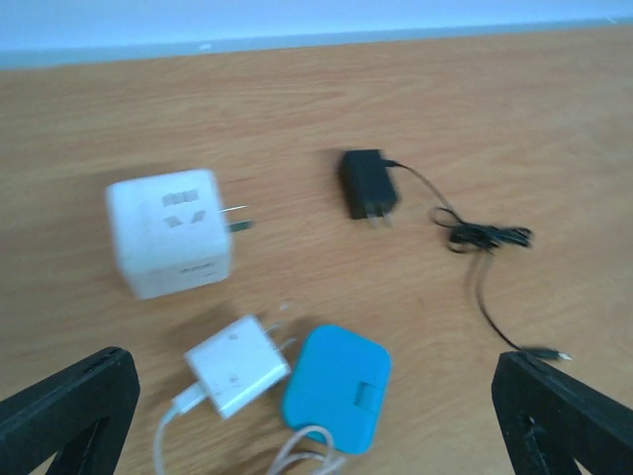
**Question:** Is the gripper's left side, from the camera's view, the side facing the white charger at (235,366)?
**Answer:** Yes

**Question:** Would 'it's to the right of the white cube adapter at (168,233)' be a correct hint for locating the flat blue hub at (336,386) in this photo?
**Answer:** Yes

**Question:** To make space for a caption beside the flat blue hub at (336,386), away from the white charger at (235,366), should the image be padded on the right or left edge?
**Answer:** Right

